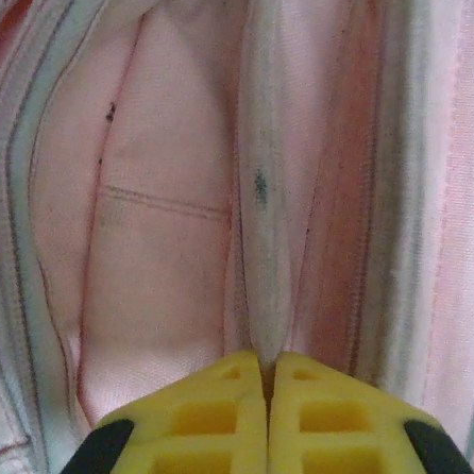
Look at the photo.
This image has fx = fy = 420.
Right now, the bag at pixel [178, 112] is 66 mm from the gripper tips.
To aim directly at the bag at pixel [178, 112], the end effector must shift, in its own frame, up.
